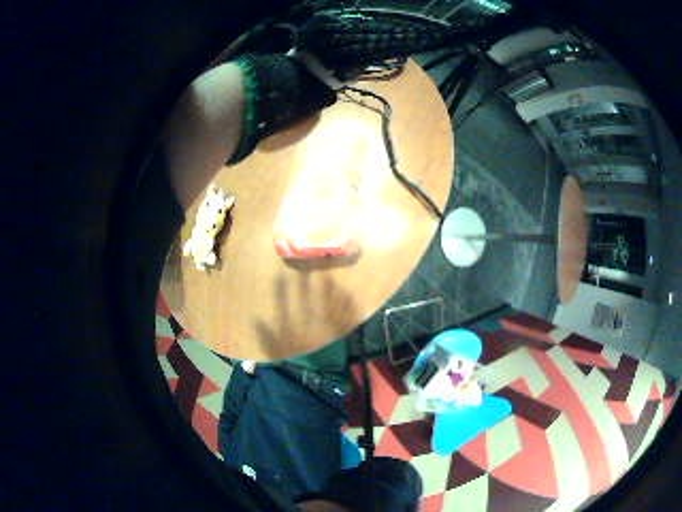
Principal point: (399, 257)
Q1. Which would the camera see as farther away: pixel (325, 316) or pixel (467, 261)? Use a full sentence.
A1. Between pixel (467, 261) and pixel (325, 316), the one that lies farther from the camera is pixel (467, 261).

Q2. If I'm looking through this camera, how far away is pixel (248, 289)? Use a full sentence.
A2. The range from the camera to pixel (248, 289) is 19.7 cm.

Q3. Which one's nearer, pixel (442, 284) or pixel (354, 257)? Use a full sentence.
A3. Of pixel (442, 284) and pixel (354, 257), nearest the camera position is pixel (354, 257).

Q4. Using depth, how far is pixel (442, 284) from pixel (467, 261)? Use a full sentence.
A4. The actual distance between pixel (442, 284) and pixel (467, 261) is close to 30.9 cm.

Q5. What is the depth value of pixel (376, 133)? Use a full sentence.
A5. Pixel (376, 133) lies at roughly 23.4 cm from the camera.

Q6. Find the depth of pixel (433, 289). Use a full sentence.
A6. In this image, the depth of pixel (433, 289) is roughly 145.9 cm.

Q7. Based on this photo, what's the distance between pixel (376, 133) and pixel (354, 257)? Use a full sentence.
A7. The distance separating pixel (376, 133) and pixel (354, 257) is roughly 20.2 cm.

